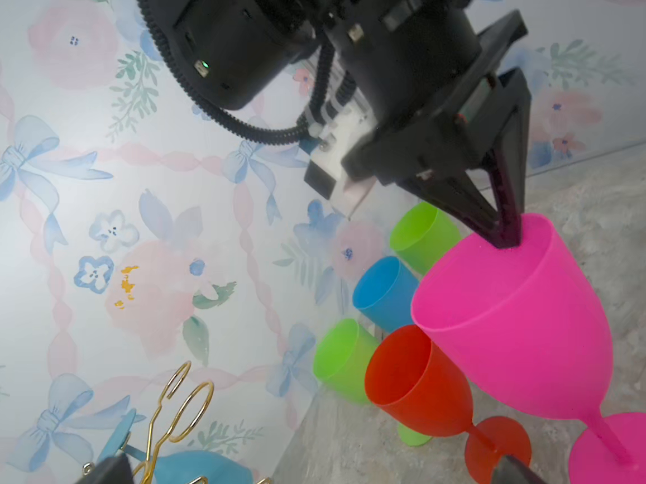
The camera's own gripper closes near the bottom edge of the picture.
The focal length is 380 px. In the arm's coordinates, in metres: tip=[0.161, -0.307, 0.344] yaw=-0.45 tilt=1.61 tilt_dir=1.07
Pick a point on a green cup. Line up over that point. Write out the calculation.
Green cup: at (424, 236)
Spot straight below the gripper: below the picture
Offset right in the picture ~ 0.053 m
Offset up in the picture ~ 0.379 m
Picture right, in the arm's axes = (cos(yaw), sin(yaw)) = (cos(-0.45), sin(-0.45)) = (0.900, -0.435)
Picture up, in the arm's axes = (-sin(yaw), cos(yaw)) = (0.435, 0.900)
Move = offset right * picture right + offset up * picture up = 0.053 * (0.900, -0.435) + 0.379 * (0.435, 0.900) = (0.213, 0.318) m
Target = tip + move = (0.161, -0.307) + (0.213, 0.318) = (0.374, 0.011) m
Distance to move = sqrt(0.213**2 + 0.318**2) = 0.383 m
Lined up before the move (within 0.02 m)? 0.383 >= 0.02, so no
